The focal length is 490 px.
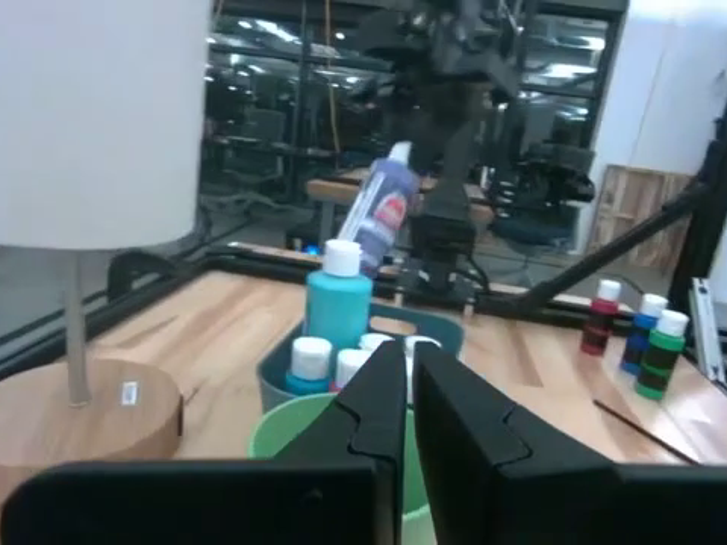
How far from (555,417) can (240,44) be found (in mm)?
4199

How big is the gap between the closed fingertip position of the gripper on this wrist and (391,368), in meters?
0.022

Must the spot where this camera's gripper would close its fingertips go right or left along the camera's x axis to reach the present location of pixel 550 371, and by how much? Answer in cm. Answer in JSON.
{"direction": "right", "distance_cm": 21.9}

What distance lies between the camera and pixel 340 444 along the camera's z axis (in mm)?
62

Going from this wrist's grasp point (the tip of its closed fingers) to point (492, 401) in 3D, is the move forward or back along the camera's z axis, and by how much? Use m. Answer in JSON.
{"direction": "back", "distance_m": 0.034}

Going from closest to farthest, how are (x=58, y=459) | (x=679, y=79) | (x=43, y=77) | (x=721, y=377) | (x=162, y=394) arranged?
(x=43, y=77), (x=58, y=459), (x=162, y=394), (x=721, y=377), (x=679, y=79)

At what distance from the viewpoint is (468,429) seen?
67mm

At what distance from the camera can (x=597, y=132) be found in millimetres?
3523

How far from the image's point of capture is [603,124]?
350.8cm

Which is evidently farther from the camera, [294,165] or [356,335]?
[294,165]

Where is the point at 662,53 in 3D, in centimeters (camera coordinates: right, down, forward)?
(206.3, -150.9, 332.1)

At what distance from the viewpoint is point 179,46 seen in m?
0.281

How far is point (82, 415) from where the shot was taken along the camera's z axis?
0.357 meters

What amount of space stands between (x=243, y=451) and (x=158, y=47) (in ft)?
0.958

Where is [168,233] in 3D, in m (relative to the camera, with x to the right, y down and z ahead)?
(-0.124, -0.025, 0.316)

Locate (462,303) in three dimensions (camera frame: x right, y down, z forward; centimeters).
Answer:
(15.2, 4.7, 74.7)

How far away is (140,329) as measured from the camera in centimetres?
57.5

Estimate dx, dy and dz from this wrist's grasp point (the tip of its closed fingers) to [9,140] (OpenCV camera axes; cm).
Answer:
(-18.8, -8.6, 13.6)

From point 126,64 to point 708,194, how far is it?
0.734 metres

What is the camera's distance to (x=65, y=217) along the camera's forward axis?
0.863 feet

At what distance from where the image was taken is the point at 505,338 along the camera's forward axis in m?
0.685

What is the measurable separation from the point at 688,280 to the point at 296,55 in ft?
12.390

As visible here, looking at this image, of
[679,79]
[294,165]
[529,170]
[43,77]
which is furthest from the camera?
[294,165]

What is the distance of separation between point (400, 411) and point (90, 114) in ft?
0.834

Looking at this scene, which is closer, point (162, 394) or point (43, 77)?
point (43, 77)

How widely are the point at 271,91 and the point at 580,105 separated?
7.795 feet

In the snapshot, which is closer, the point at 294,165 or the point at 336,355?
the point at 336,355
